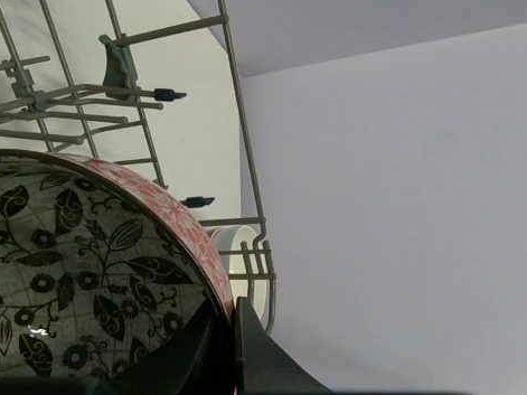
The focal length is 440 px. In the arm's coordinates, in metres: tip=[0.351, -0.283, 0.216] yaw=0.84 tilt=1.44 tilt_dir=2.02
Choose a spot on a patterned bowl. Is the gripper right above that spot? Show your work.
Patterned bowl: pixel (49, 265)
Spot straight below the gripper: (16, 313)
Offset right in the picture ~ 0.002 m
Offset up in the picture ~ 0.019 m
Picture right, in the arm's axes = (cos(yaw), sin(yaw)) = (cos(0.84), sin(0.84)) = (0.667, 0.745)
Picture up, in the arm's axes = (-sin(yaw), cos(yaw)) = (-0.745, 0.667)
Move = offset right * picture right + offset up * picture up = 0.002 * (0.667, 0.745) + 0.019 * (-0.745, 0.667) = (-0.013, 0.014) m
Goal = tip + move = (0.351, -0.283) + (-0.013, 0.014) = (0.338, -0.269) m
Length of the move = sqrt((-0.013)**2 + 0.014**2) = 0.019 m
Lined up (within 0.02 m)? 0.019 < 0.02, so yes
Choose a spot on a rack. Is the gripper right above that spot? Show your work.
Rack: pixel (39, 106)
Spot straight below the gripper: (16, 313)
Offset right in the picture ~ 0.053 m
Offset up in the picture ~ 0.145 m
Picture right, in the arm's axes = (cos(yaw), sin(yaw)) = (cos(0.84), sin(0.84)) = (0.667, 0.745)
Picture up, in the arm's axes = (-sin(yaw), cos(yaw)) = (-0.745, 0.667)
Move = offset right * picture right + offset up * picture up = 0.053 * (0.667, 0.745) + 0.145 * (-0.745, 0.667) = (-0.073, 0.136) m
Goal = tip + move = (0.351, -0.283) + (-0.073, 0.136) = (0.278, -0.147) m
Length of the move = sqrt((-0.073)**2 + 0.136**2) = 0.154 m
Lined up (within 0.02 m)? 0.154 >= 0.02, so no
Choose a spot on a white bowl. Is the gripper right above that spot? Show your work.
White bowl: pixel (228, 238)
Spot straight below the gripper: (16, 313)
Offset right in the picture ~ 0.278 m
Offset up in the picture ~ 0.117 m
Picture right, in the arm's axes = (cos(yaw), sin(yaw)) = (cos(0.84), sin(0.84)) = (0.667, 0.745)
Picture up, in the arm's axes = (-sin(yaw), cos(yaw)) = (-0.745, 0.667)
Move = offset right * picture right + offset up * picture up = 0.278 * (0.667, 0.745) + 0.117 * (-0.745, 0.667) = (0.098, 0.285) m
Goal = tip + move = (0.351, -0.283) + (0.098, 0.285) = (0.449, 0.002) m
Length of the move = sqrt(0.098**2 + 0.285**2) = 0.301 m
Lined up (within 0.02 m)? 0.301 >= 0.02, so no
